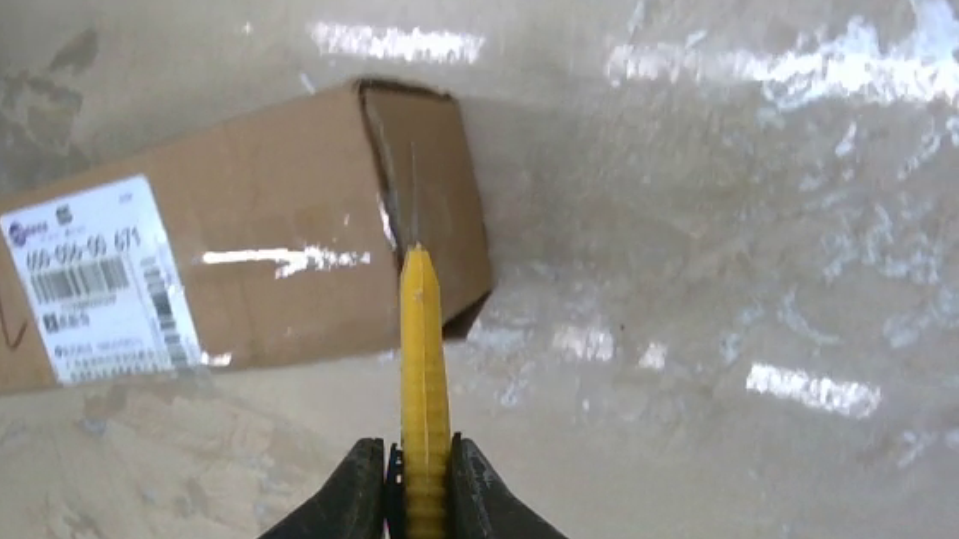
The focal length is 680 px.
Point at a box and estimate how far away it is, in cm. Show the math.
Location: (237, 245)
Endpoints: (163, 146), (231, 368)
Size in the image = sqrt((231 - 163)^2 + (368 - 146)^2) = 232 px
Real size ≈ 7.3 cm
Depth = focal length * real size / size in the image = 680 * 7.3 / 232 = 21.4 cm
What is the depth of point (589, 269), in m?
0.237
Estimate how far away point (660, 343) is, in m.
0.235
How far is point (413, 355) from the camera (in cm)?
13.3
